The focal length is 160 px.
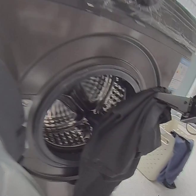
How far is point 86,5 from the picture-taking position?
0.838 ft

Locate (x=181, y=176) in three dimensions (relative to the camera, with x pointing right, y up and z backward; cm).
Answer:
(68.0, -59.1, -105.3)

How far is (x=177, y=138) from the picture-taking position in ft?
2.487

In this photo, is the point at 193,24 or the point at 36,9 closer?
the point at 36,9

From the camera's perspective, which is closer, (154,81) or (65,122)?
(154,81)

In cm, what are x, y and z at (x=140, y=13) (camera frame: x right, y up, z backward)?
(9.0, 17.8, -30.6)

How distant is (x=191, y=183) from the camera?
39.51 inches

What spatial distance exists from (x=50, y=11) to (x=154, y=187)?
41.23 inches

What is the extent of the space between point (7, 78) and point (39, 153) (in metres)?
0.266

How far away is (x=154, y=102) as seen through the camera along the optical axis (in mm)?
317

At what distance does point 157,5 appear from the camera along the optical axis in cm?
31.8

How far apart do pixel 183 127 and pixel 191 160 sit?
1.660 ft

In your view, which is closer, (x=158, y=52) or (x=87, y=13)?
(x=87, y=13)

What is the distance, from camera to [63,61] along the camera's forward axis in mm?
294

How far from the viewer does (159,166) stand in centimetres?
84.1

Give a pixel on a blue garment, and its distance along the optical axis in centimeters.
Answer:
(176,160), 74.6 centimeters

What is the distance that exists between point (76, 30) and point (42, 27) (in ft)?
0.198

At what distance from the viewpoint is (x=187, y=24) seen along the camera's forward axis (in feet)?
1.303
